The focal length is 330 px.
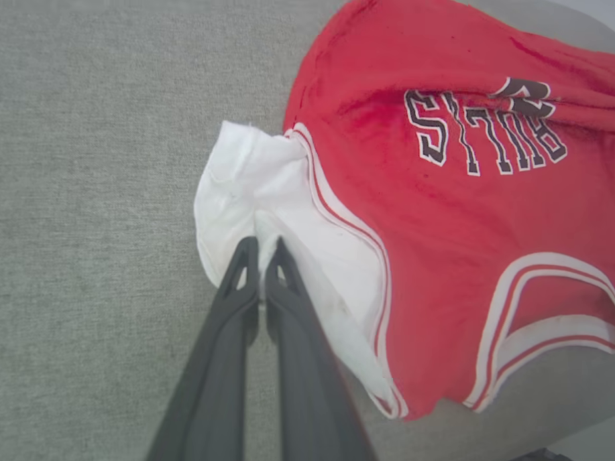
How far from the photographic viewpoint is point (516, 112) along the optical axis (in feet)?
0.913

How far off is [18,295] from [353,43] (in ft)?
0.870

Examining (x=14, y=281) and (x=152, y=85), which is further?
(x=152, y=85)

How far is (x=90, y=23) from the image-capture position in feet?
0.625

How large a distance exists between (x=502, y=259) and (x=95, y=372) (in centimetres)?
24.5

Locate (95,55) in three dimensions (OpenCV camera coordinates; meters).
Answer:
(-0.129, -0.108, 0.182)

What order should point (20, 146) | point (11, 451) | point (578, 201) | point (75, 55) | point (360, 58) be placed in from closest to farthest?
point (11, 451)
point (20, 146)
point (75, 55)
point (360, 58)
point (578, 201)

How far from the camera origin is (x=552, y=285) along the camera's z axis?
0.771 ft

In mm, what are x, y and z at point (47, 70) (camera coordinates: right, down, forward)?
(-150, -93, 169)

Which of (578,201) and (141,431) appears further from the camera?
(578,201)

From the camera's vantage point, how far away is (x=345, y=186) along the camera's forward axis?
20.3cm

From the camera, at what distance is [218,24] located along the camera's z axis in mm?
223

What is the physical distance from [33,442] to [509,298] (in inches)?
10.31

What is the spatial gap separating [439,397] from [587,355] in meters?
0.142

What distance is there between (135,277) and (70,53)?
0.146 m

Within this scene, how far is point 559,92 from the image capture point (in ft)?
0.906

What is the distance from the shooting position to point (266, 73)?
0.718 feet

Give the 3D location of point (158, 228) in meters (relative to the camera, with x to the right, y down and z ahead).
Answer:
(-0.076, -0.001, 0.161)

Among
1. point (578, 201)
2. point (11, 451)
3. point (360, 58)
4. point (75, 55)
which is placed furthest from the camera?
point (578, 201)

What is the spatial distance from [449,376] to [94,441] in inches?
7.11

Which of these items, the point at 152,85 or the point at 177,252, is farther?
the point at 152,85

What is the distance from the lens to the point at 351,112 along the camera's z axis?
22.4 cm

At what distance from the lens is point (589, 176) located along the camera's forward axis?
28.8cm
